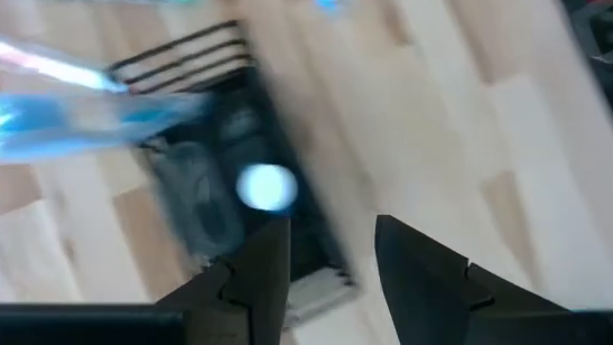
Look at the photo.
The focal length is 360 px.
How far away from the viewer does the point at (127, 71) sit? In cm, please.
27.5 cm, roughly.

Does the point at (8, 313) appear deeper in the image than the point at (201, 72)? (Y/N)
N.

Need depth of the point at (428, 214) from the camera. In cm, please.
That's 29.2 cm.

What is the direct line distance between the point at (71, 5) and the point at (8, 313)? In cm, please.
31.8 cm or so.

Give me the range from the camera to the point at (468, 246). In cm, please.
Roughly 29.4 cm.

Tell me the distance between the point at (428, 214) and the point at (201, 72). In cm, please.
I'd say 21.3 cm.

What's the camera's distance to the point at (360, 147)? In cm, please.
It's roughly 29.1 cm from the lens.

